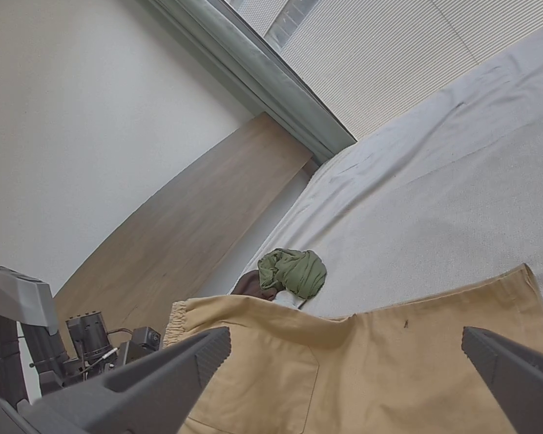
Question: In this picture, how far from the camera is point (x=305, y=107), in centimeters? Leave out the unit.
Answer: 124.3

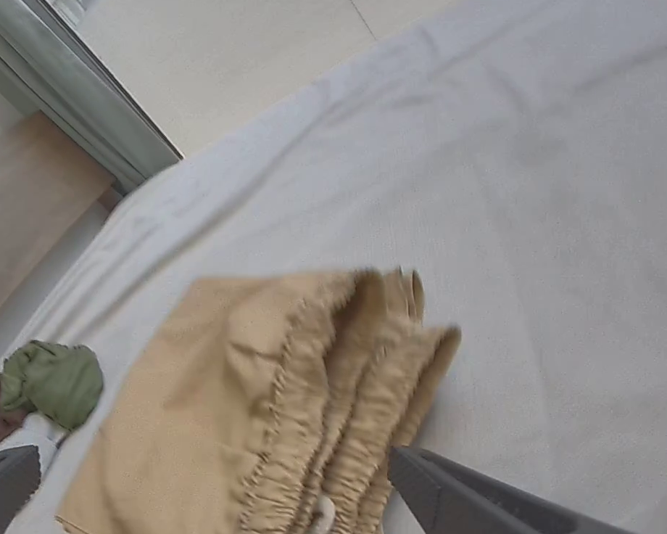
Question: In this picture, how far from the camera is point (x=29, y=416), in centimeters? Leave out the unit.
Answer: 33.3

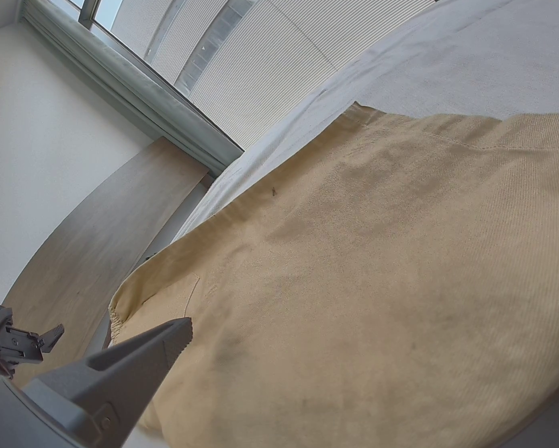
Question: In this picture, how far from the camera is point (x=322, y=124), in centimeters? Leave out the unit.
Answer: 30.6

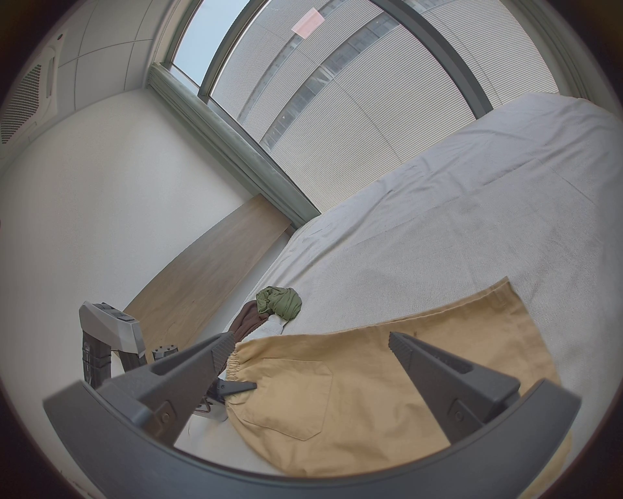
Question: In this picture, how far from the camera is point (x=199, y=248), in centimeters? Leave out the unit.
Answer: 93.9

